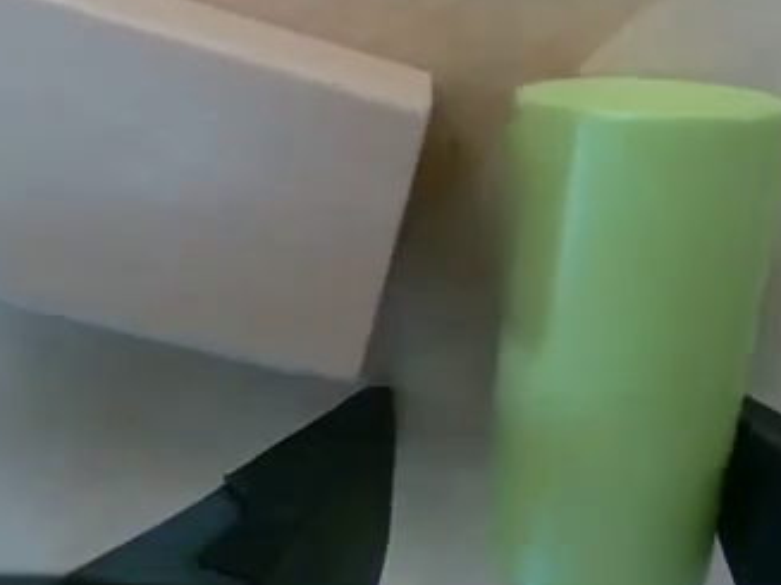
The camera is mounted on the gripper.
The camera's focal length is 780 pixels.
Turn this picture upside down. Is the tan bar then on the right or left of the light green cylinder block seen at (641,356)?
Answer: right
Reading this photo left to right like a line of text, which comes first, the tan bar or the light green cylinder block seen at (641,356)?
Answer: the tan bar
Suppose the picture is drawn on a screen starting at its bottom row. Which shows up first, the tan bar or the light green cylinder block seen at (641,356)?
Answer: the light green cylinder block
